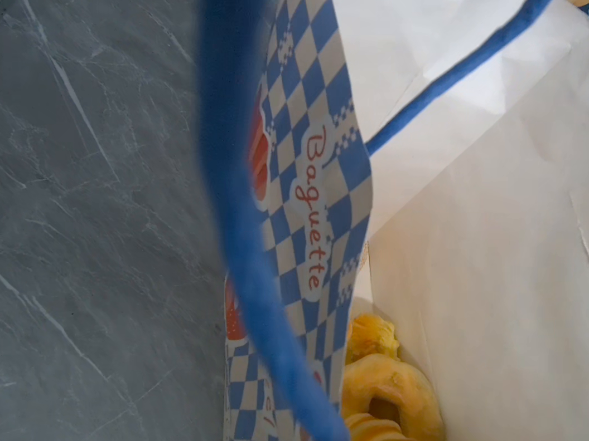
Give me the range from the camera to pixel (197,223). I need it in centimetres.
37.9 cm.
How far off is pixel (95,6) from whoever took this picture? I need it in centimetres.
45.0 cm.
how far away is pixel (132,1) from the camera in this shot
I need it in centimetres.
46.8 cm.
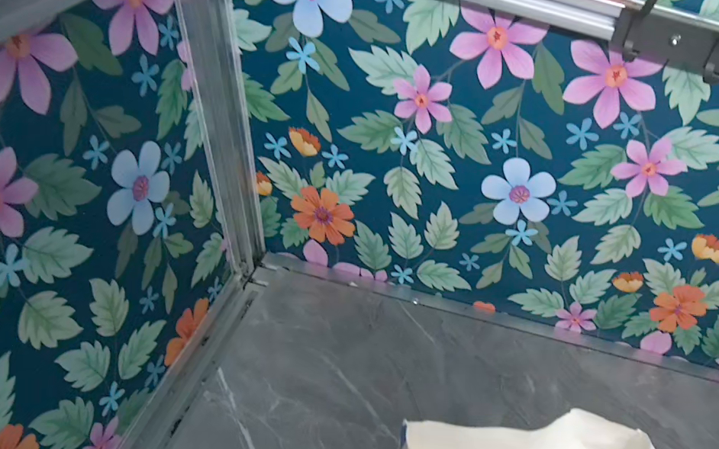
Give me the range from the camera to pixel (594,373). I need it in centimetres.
61.7 cm.
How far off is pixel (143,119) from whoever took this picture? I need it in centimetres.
57.1 cm.
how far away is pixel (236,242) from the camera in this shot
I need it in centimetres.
76.9 cm.
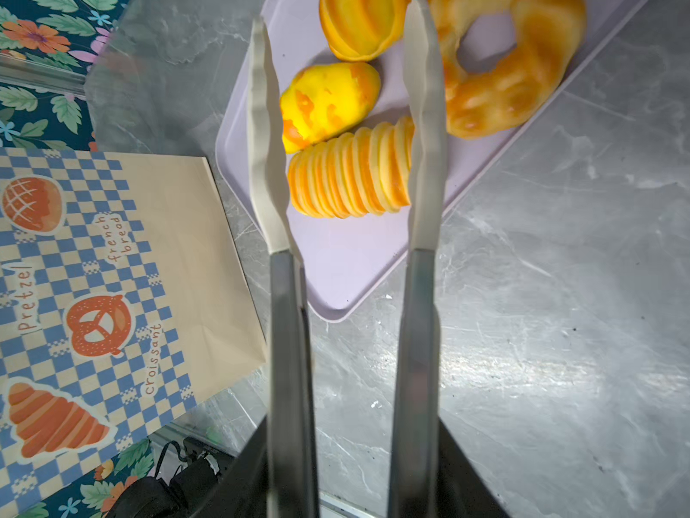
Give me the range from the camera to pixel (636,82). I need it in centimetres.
15.9 cm.
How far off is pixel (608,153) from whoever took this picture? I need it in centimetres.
17.1 cm.
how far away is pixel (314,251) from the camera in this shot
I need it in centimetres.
31.9 cm.
